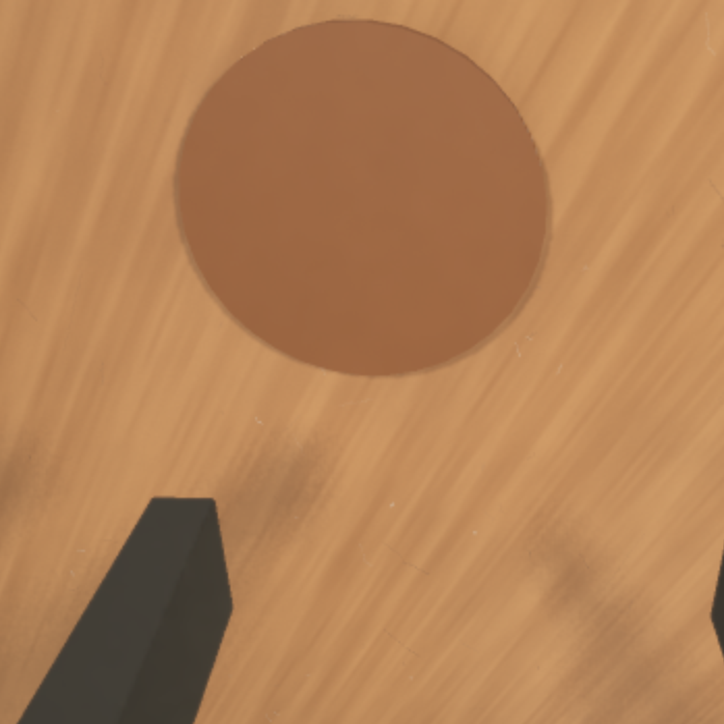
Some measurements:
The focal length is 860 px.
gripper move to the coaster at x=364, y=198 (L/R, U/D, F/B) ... Left: 3 cm, then up: 1 cm, then forward: 12 cm.
